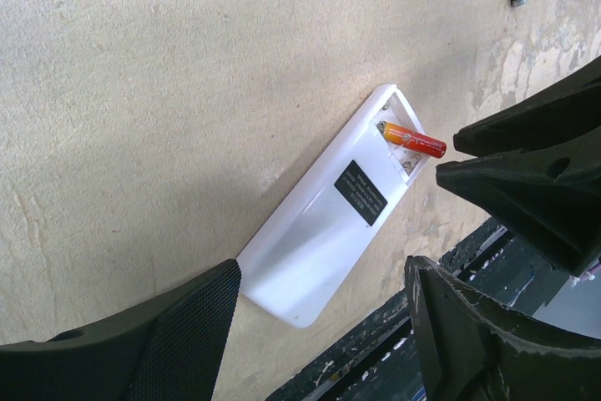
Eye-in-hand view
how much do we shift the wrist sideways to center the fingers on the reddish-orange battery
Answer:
The left/right gap between the gripper fingers and the reddish-orange battery measures 40 mm to the right.
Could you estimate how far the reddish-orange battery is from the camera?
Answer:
In camera coordinates, the reddish-orange battery has a depth of 197 mm.
